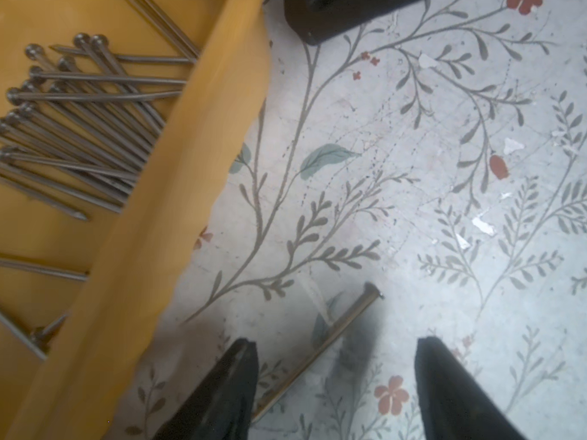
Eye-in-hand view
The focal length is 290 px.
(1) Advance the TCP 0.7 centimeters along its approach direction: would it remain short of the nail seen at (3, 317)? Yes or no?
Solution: yes
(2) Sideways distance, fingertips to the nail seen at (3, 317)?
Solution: left: 5.1 inches
